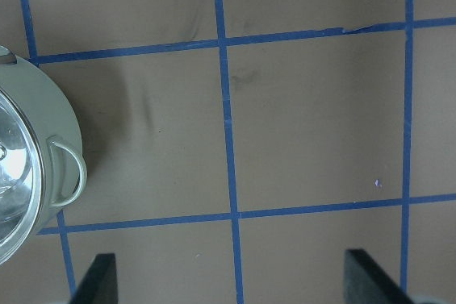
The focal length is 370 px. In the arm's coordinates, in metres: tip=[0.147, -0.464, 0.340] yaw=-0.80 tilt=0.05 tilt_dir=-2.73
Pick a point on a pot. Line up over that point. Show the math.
Pot: pixel (12, 163)
Where the gripper would land: (214, 127)
Gap right in the image ≈ -0.248 m
Gap up in the image ≈ -0.032 m
Image right, in the arm's axes = (cos(yaw), sin(yaw)) = (cos(-0.80), sin(-0.80)) = (0.697, -0.717)
Image up, in the arm's axes = (-sin(yaw), cos(yaw)) = (0.717, 0.697)
Move = gap right * image right + gap up * image up = -0.248 * (0.697, -0.717) + (-0.032) * (0.717, 0.697) = (-0.196, 0.156) m
New position = tip + move = (0.147, -0.464) + (-0.196, 0.156) = (-0.049, -0.308) m
Length of the move = sqrt((-0.196)^2 + 0.156^2) = 0.251 m
Lined up to begin with (within 0.02 m)? 0.251 >= 0.02, so no
